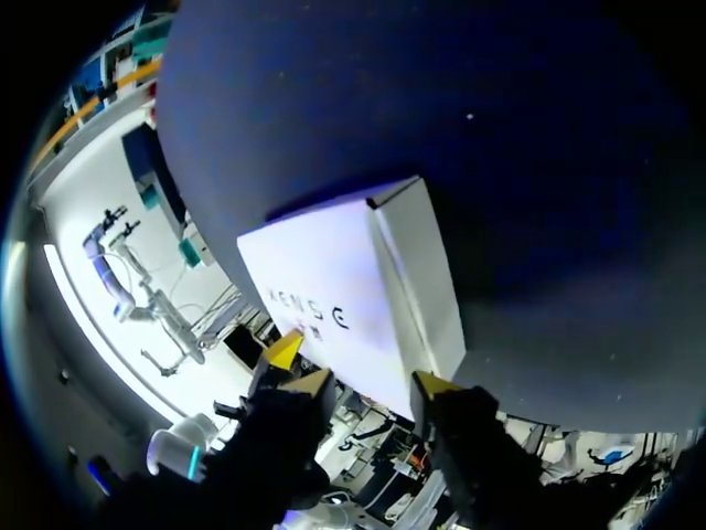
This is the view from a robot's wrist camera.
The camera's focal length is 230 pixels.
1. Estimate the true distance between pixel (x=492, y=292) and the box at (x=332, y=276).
9.3 cm
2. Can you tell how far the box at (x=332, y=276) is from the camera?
12.7 cm
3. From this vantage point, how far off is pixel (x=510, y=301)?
11.7 cm
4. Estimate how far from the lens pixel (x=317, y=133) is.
11.9 cm
